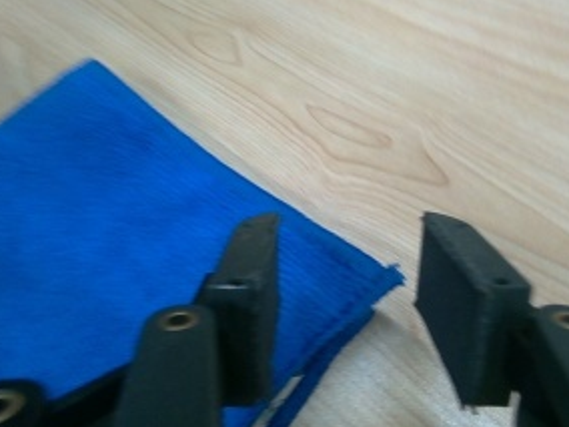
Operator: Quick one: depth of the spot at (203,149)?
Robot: 15.8cm
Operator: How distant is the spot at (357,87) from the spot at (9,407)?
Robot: 15.4cm
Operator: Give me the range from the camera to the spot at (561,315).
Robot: 6.4cm
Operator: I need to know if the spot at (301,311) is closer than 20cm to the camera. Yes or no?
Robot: Yes
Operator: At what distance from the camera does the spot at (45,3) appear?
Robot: 21.8cm
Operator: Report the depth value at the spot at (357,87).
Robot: 17.4cm
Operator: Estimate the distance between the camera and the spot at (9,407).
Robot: 5.6cm
